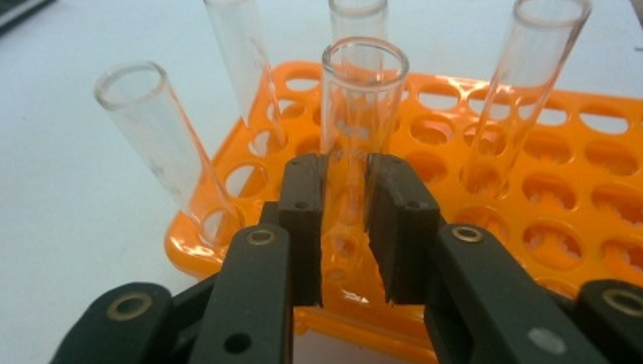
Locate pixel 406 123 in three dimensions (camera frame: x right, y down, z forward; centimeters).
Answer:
(3.7, -2.6, 15.5)

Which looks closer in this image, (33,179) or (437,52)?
(33,179)

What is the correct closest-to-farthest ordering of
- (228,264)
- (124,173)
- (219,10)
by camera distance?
(228,264) → (219,10) → (124,173)

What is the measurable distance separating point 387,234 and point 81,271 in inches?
6.72

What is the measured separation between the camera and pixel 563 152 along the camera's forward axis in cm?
14.1

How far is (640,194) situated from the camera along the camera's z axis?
0.124m

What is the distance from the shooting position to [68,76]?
0.948 ft

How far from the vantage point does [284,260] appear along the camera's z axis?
0.217ft

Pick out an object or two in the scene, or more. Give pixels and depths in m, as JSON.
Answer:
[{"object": "orange plastic tube rack", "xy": [558, 194], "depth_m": 0.131}]

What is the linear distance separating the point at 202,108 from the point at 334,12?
194 millimetres

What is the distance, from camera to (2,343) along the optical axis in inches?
6.14

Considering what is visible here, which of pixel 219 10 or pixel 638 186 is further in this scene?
pixel 638 186

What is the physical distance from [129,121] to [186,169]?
0.066 feet

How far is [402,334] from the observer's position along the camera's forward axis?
108 millimetres

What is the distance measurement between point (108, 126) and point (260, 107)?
0.556 feet

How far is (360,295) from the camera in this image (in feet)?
0.366

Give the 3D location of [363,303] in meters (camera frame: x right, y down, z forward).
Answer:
(0.013, 0.038, 0.110)

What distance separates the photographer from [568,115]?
0.493 ft
